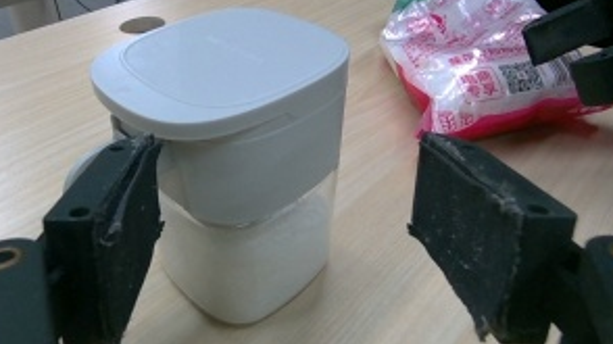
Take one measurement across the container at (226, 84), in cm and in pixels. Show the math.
Physical size ≈ 12.8 cm
Edge pixels: (200, 14), (305, 286)
Size in pixels = sqrt((305 - 200)^2 + (286 - 14)^2) = 292 px
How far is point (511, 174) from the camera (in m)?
0.080
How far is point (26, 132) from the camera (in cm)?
32.7
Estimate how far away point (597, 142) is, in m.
0.301
